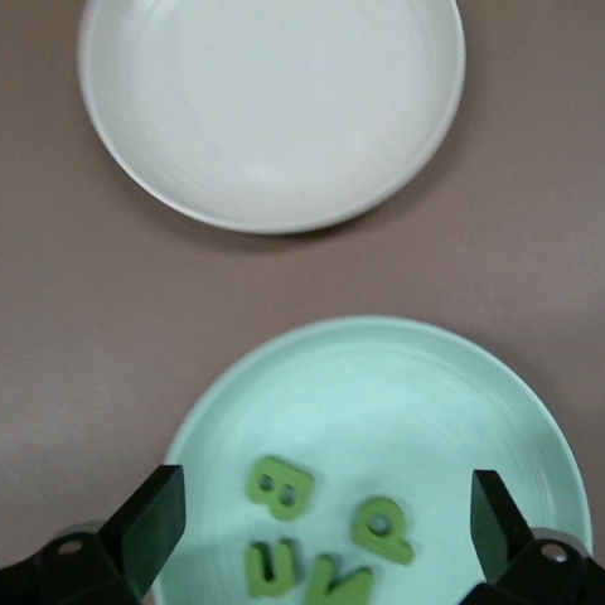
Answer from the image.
Prompt: distance left right from fingers to the mint green plate located at column 385, row 406? Use inches. Positive means right.
Response: 0.9

Prompt: How far forward of the tool tip is the small green letter located at column 277, row 485, along the tool axis? Use inches.
Response: 2.6

Prompt: Give the horizontal offset in the image from the fingertips to the small green letter located at column 277, row 485. Use inches. Positive means right.
Response: -1.1

Prompt: Still short of the mint green plate located at column 385, row 406 after the jaws advance 1.3 inches straight ahead?
Response: yes

